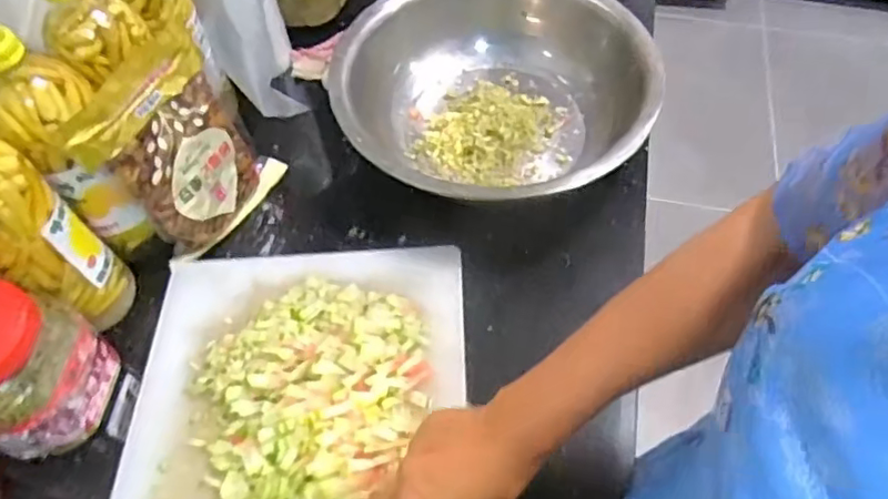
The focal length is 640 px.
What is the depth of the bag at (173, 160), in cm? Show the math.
Edges: (109, 77), (253, 210)
Physical size ≈ 19.6 cm
Size in the image = √((253 − 109)² + (210 − 77)²) = 196 px
Distance = focal length × physical size / size in the image = 640 × 19.6 / 196 = 64.0 cm
